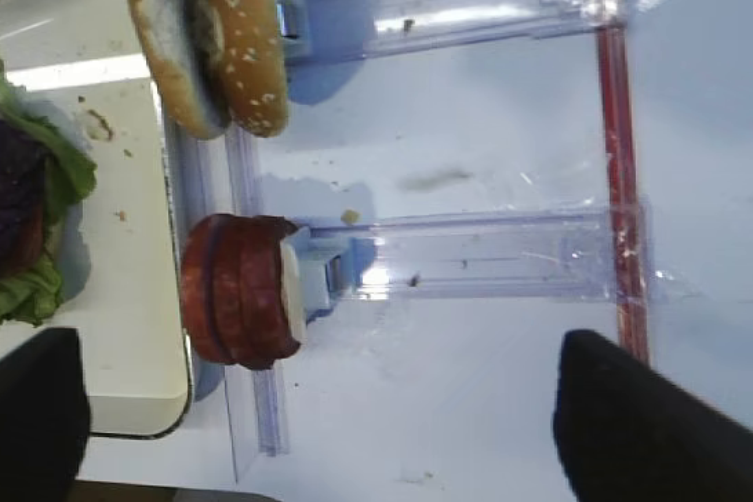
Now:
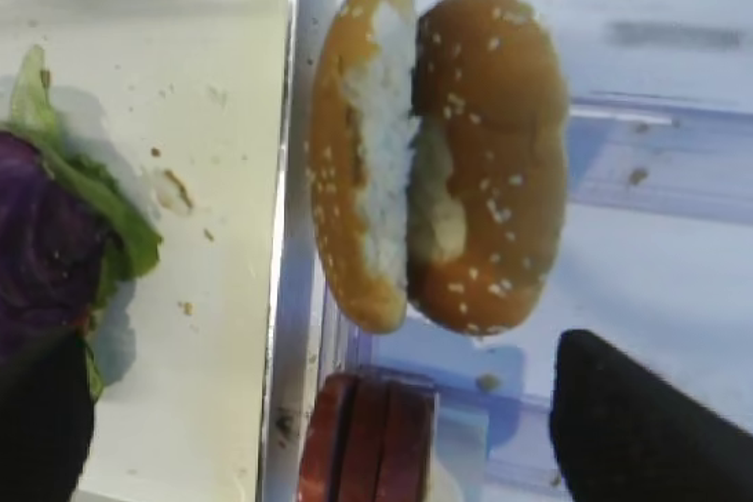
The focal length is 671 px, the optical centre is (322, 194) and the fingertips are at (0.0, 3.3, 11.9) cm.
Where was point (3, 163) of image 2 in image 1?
out of view
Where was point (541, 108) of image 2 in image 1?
out of view
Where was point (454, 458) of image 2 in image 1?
[324, 267]
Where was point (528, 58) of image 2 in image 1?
out of view
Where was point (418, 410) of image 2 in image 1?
[272, 220]
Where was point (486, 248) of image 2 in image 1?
[232, 29]
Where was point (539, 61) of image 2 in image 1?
out of view
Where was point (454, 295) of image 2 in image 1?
[232, 77]
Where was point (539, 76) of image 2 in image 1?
out of view
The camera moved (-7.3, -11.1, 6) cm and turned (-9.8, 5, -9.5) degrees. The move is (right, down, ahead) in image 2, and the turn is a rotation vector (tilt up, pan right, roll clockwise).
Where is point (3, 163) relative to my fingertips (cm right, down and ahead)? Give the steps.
Same point in image 1: out of view, so can't triangulate
Depth by eye ≈ 23.2 cm
Right of the camera = (x - centre x) × depth / focal length = (3 - 322) × 23.2 / 671 = -11.0 cm
Down from the camera = (y - centre y) × depth / focal length = (163 - 194) × 23.2 / 671 = -1.1 cm
From the fingertips = (right, down, depth) - fingertips = (-11.0, -1.1, 23.2) - (0.0, 3.3, 11.9) = (-11.0, -4.4, 11.3) cm
Between the fingers? no
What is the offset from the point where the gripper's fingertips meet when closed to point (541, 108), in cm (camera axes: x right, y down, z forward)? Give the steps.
Same point in image 1: out of view, so can't triangulate
Depth by eye ≈ 14.6 cm
Right of the camera = (x - centre x) × depth / focal length = (541 - 322) × 14.6 / 671 = 4.8 cm
Down from the camera = (y - centre y) × depth / focal length = (108 - 194) × 14.6 / 671 = -1.9 cm
From the fingertips = (right, down, depth) - fingertips = (4.8, -1.9, 14.6) - (0.0, 3.3, 11.9) = (4.8, -5.2, 2.7) cm
Between the fingers? no
